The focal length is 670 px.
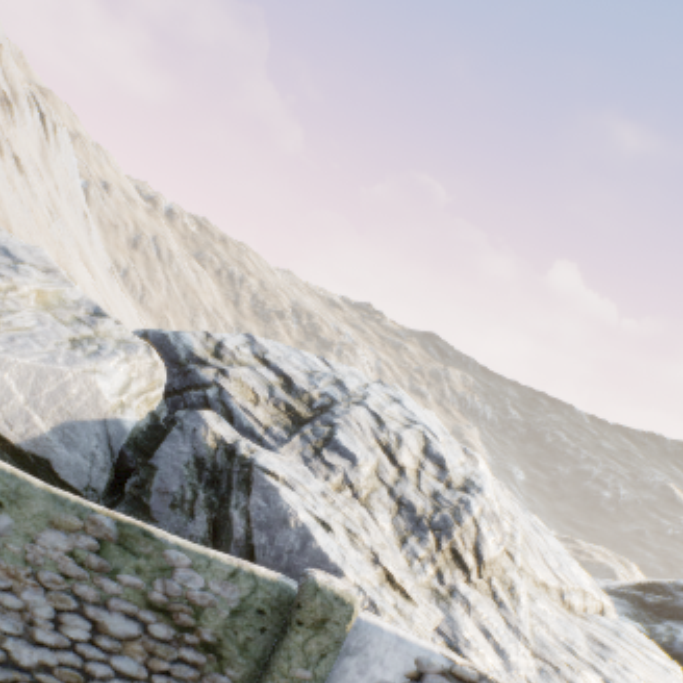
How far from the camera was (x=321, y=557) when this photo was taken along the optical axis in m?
9.52

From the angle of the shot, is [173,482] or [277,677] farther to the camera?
[173,482]

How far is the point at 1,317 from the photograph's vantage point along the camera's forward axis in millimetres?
10608

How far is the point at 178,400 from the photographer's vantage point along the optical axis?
1469 cm

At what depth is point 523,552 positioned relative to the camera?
20142mm

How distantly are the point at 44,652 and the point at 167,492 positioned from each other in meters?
3.29

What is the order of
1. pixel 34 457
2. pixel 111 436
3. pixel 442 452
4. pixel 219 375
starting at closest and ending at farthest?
1. pixel 34 457
2. pixel 111 436
3. pixel 219 375
4. pixel 442 452

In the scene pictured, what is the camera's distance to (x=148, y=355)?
12.6m

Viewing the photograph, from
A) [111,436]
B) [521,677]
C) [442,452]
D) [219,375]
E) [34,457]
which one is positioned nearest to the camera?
[34,457]

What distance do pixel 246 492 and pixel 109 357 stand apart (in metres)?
3.57

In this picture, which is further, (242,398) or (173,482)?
(242,398)

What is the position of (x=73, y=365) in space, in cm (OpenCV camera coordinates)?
(-438, 45, 1067)

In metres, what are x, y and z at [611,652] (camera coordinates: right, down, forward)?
(6.47, 7.53, 15.37)

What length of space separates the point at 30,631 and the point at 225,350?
36.1 feet

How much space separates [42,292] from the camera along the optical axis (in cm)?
1247

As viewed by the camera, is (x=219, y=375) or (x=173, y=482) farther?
(x=219, y=375)

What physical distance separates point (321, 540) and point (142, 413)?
4.46 m

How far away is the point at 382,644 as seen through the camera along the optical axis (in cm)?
732

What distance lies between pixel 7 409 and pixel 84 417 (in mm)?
1257

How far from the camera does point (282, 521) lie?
32.3ft

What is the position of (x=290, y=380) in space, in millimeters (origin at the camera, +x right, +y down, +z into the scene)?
(-1431, 1169, 18057)

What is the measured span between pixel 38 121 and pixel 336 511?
6962 centimetres

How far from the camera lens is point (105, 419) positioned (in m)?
10.9
